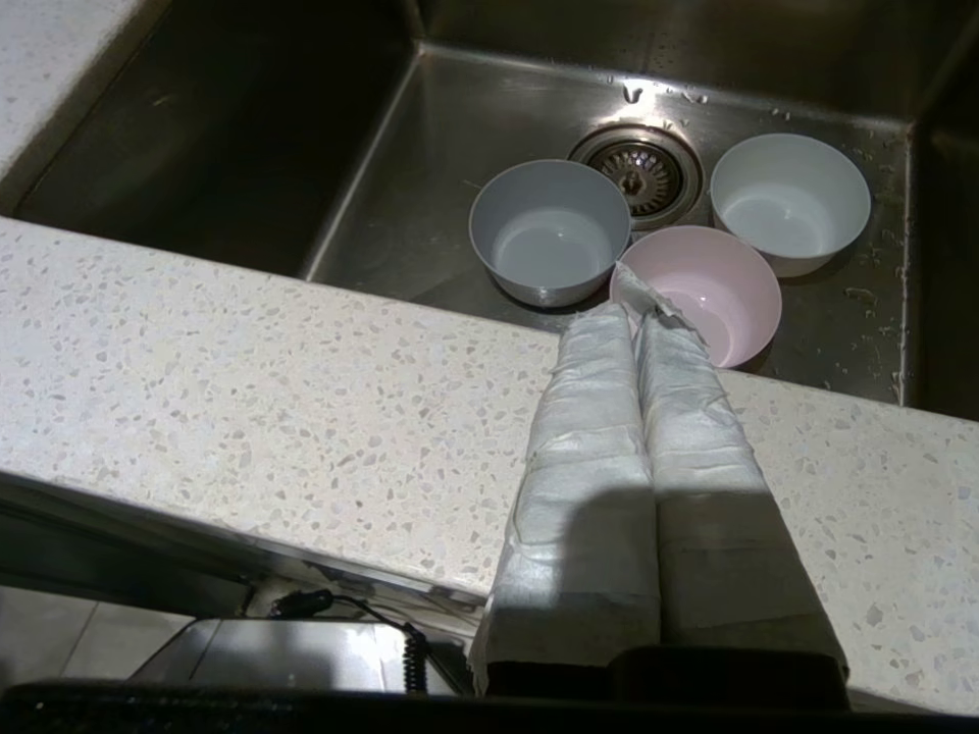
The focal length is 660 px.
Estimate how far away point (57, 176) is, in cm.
31.8
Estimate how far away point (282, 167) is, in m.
0.469
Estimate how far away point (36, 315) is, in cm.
25.0
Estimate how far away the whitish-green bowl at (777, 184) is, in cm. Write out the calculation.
True size ≈ 12.1 cm
Endpoints: (734, 145), (846, 246)
Size in the image = √((846 - 734)² + (246 - 145)²) = 151 px
Depth = focal length · true size / size in the image = 660 · 12.1 / 151 = 52.9 cm
